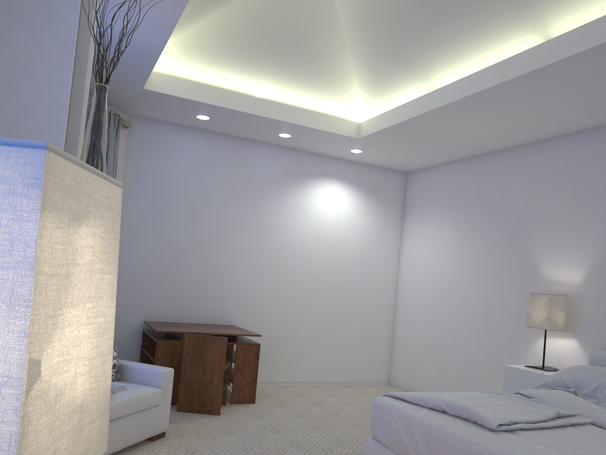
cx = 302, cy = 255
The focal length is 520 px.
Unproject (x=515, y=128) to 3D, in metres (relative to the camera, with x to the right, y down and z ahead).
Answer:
(1.73, -1.03, 4.28)

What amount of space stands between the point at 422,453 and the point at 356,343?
3.46m

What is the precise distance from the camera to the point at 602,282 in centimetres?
389

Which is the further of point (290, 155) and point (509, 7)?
point (290, 155)

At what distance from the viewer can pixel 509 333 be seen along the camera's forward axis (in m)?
4.62

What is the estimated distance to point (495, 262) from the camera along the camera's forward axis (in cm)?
484

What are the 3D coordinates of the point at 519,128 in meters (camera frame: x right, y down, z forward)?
(1.76, -1.03, 4.25)

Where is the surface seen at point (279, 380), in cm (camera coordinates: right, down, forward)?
(-25, 131, 551)

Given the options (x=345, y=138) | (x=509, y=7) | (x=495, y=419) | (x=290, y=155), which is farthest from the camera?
(x=290, y=155)

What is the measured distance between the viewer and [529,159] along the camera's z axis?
4.61 meters

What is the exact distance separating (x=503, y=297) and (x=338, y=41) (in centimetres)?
265

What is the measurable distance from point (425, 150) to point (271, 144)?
1571mm

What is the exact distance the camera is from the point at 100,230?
0.55 meters

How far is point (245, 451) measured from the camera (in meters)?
3.32

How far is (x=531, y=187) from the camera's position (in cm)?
456

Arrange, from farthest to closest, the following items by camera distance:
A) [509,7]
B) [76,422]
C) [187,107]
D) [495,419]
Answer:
[187,107] → [509,7] → [495,419] → [76,422]

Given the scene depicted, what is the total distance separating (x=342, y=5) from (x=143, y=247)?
2737mm

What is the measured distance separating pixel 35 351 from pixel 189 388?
3.87 m

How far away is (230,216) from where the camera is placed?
5.30m

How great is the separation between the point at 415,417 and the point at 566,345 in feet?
7.02

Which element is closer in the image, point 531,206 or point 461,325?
point 531,206

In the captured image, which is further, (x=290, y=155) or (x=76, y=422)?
(x=290, y=155)

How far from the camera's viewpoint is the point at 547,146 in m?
4.46
